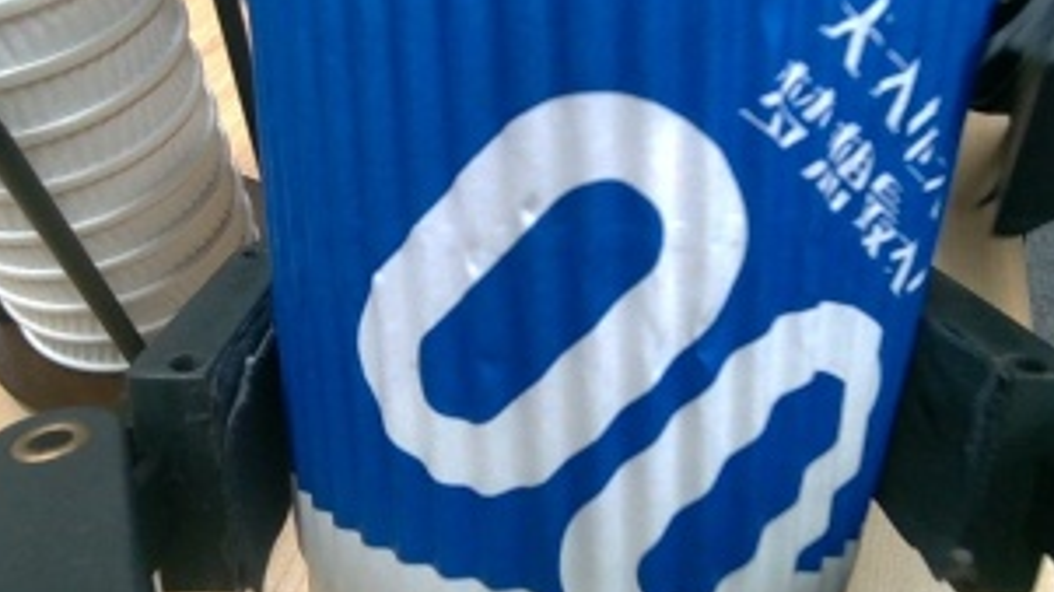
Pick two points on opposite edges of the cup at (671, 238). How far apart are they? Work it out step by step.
Real size ~ 5.5 cm
Endpoints: (271, 238), (933, 238)
Size in the image = 933 - 271 = 662 px
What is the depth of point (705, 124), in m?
0.05
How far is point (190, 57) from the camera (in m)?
0.20
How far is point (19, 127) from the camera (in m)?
0.16
